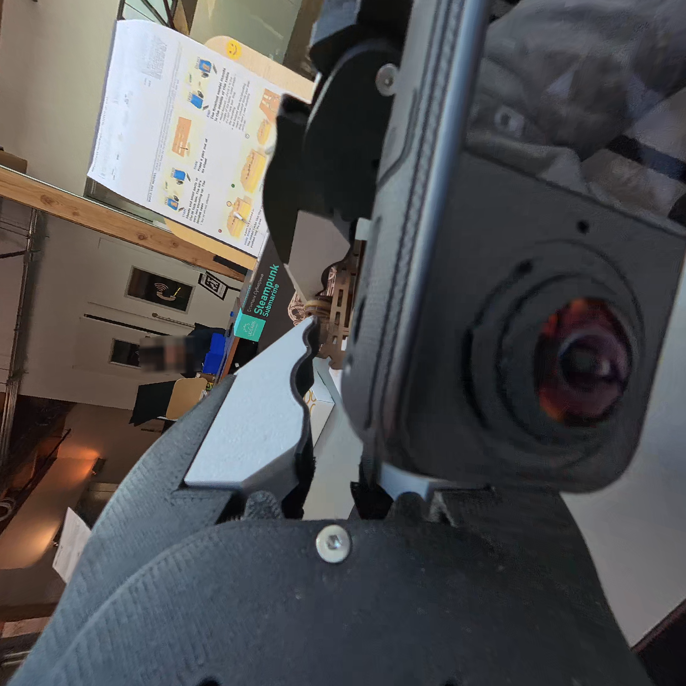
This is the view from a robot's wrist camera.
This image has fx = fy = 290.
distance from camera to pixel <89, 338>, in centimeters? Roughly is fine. 420 cm
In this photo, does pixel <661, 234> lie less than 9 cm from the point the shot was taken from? Yes
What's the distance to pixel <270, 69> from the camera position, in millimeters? 486 mm
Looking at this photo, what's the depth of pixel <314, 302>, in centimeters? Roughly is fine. 16 cm
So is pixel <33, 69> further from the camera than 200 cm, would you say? Yes
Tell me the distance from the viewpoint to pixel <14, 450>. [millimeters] 4412 mm
